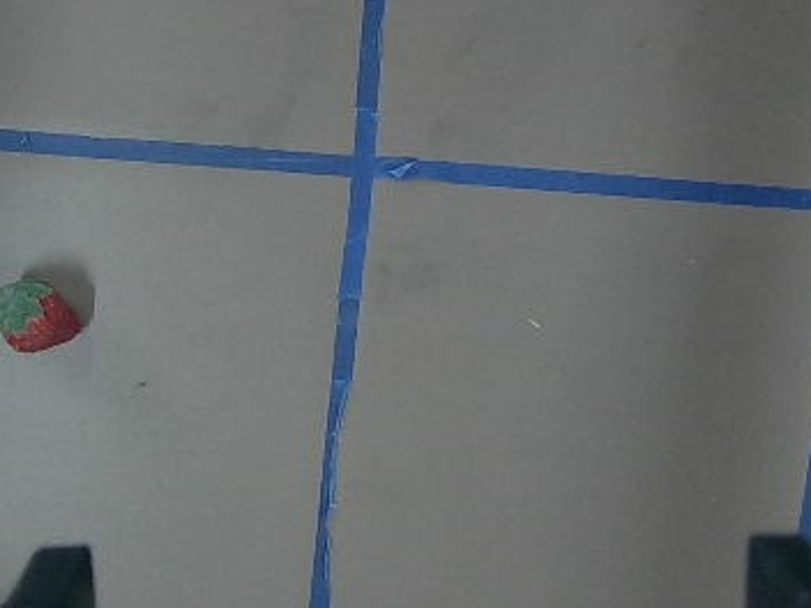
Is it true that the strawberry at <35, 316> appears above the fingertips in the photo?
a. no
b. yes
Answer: b
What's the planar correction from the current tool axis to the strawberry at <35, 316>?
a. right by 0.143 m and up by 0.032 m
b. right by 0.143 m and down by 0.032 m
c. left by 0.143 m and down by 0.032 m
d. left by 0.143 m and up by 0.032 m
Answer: c
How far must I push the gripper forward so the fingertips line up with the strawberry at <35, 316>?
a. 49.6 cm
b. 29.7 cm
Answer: b
